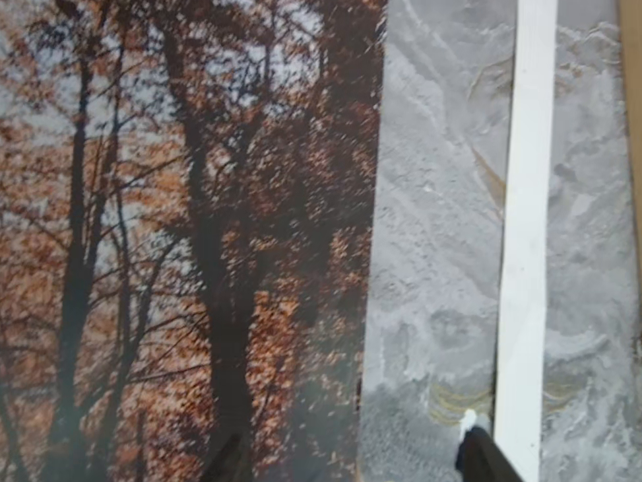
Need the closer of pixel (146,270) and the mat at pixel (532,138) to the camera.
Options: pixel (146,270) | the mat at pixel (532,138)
pixel (146,270)
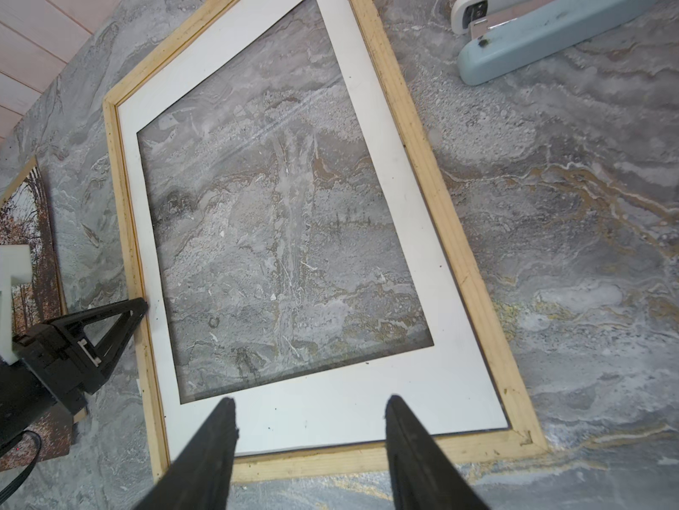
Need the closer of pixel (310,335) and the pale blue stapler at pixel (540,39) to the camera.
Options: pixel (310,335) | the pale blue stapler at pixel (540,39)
the pale blue stapler at pixel (540,39)
